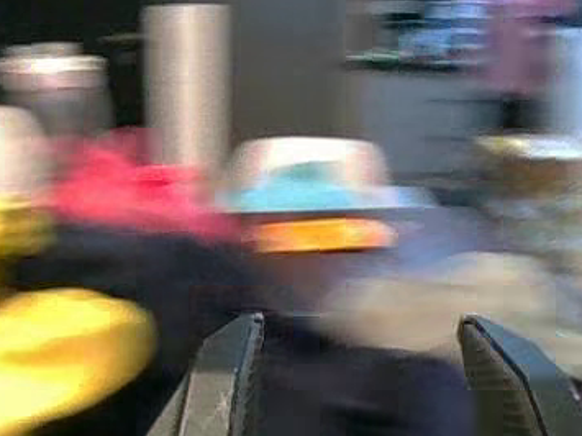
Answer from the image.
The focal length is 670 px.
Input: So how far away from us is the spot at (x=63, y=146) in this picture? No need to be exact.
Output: around 78 cm
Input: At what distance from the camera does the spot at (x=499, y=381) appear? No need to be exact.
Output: around 9 cm
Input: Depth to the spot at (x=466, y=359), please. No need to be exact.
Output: around 11 cm
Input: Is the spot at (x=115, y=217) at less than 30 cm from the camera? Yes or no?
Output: no
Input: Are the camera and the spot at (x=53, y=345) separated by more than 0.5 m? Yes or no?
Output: no
